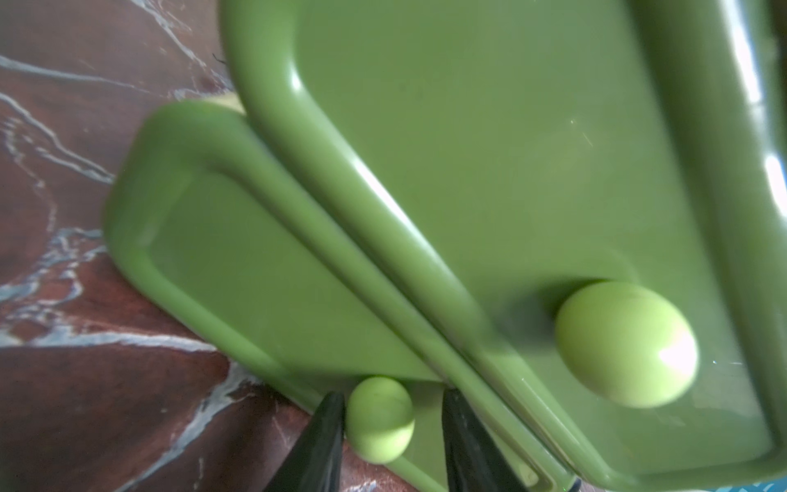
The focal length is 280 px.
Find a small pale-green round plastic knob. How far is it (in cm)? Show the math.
Pixel: (627, 344)
Edges: (603, 396), (651, 290)
Apparent size = √((651 - 603)² + (396 - 290)²) = 116 px
Actual size ≈ 2.3 cm
Depth = focal length × actual size / apparent size = 280 × 2.3 / 116 = 5.6 cm
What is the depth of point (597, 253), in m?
0.060
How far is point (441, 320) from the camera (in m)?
0.074
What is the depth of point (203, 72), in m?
0.170
